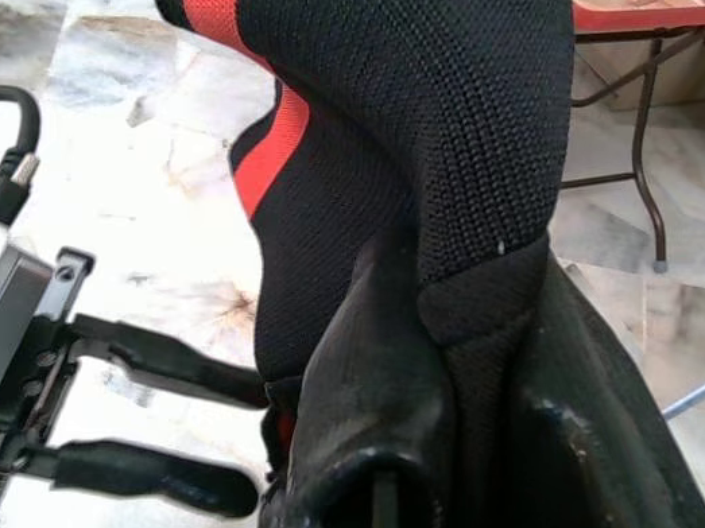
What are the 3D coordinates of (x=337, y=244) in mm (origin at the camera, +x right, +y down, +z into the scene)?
(-3, -4, 114)

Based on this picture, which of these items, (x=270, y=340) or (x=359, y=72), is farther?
(x=270, y=340)

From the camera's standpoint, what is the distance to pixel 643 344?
105.0 cm

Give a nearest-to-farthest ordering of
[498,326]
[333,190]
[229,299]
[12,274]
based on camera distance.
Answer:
[498,326]
[333,190]
[12,274]
[229,299]

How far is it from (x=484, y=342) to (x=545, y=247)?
1.3 cm

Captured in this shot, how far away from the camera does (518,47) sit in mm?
62

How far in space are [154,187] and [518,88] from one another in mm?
1216

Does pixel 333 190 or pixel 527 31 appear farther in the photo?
pixel 333 190

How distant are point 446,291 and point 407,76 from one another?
26 mm

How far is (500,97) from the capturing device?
6.0 cm

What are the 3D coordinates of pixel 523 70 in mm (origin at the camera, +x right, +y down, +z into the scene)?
(20, -22, 62)

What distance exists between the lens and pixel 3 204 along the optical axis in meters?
0.162

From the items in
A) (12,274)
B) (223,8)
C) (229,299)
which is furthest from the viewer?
(229,299)

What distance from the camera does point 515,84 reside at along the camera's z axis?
0.061 m

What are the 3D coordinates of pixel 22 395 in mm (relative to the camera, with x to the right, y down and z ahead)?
(-99, 40, 165)

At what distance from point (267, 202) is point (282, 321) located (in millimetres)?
29

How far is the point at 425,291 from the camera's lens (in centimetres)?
6.1

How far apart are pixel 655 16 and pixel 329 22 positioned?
572 mm

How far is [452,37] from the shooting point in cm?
6.1

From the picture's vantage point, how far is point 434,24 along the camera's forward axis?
0.062 metres

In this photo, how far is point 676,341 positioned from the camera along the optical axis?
1.063 metres

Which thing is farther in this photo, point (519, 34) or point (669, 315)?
point (669, 315)
